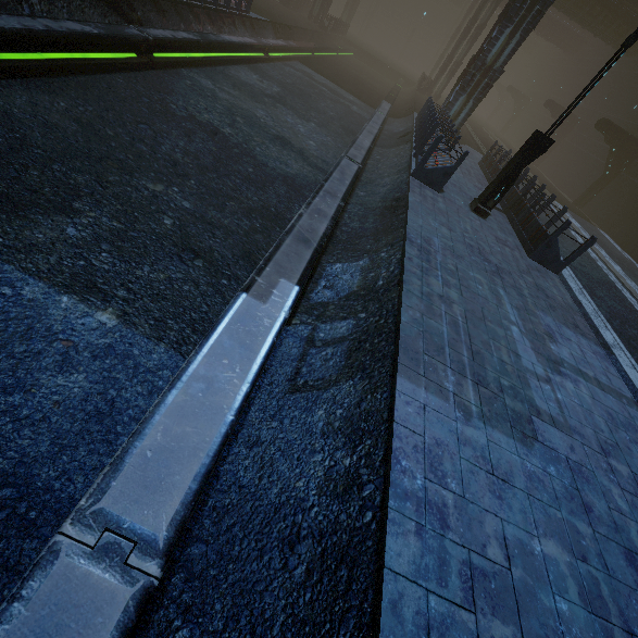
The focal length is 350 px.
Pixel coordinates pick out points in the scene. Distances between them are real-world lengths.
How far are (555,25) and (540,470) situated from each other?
55927mm

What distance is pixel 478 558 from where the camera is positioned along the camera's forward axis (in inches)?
115

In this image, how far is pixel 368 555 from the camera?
2.68 m

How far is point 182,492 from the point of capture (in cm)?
254

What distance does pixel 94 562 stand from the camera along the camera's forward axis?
6.83ft

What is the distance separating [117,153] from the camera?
615 centimetres

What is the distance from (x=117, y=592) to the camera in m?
2.05

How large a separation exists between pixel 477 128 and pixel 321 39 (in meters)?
17.6

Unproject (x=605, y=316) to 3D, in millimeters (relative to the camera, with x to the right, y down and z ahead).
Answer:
(7629, -77, 9545)

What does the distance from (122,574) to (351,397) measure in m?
2.61

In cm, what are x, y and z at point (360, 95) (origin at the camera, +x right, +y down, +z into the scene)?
(277, -1522, 2324)

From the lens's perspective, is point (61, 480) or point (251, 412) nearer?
point (61, 480)

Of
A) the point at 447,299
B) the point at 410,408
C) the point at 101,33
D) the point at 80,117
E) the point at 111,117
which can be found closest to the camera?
the point at 410,408

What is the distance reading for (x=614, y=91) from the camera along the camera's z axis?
30378 mm

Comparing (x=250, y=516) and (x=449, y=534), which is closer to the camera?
(x=449, y=534)

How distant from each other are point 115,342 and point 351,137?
45.5ft

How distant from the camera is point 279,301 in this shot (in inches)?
174

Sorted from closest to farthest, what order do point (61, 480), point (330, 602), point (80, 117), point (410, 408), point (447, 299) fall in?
point (330, 602) → point (61, 480) → point (410, 408) → point (447, 299) → point (80, 117)

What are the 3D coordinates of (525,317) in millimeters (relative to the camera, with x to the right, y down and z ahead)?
(3979, -34, 6871)

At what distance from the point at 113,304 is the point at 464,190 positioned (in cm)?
1192

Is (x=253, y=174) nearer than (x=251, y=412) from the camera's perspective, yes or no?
No

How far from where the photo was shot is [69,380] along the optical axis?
10.9 ft

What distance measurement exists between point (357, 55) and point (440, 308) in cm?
4629
